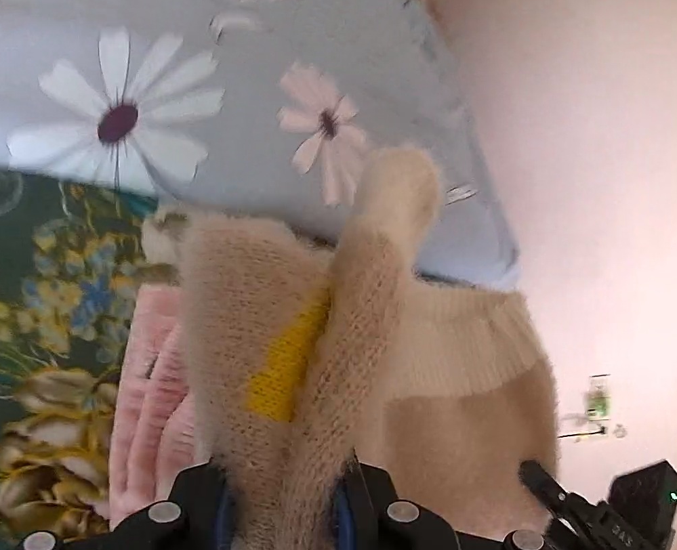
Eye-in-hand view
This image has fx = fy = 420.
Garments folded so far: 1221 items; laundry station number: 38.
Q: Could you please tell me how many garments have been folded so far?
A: 1221 items
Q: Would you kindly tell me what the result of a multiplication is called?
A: The result of a multiplication is called the product.
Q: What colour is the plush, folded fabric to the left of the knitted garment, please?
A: The plush fabric is pink.
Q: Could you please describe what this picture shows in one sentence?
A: A gripper is holding part of a fuzzy knitted garment above a bed with flower-patterned bedding, next to a plain wall.
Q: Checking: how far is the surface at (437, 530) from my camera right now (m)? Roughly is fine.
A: 0.07 meters
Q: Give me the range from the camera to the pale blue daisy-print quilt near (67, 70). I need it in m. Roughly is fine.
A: 0.25 meters
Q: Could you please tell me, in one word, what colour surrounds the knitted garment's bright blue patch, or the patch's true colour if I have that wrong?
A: Yellow
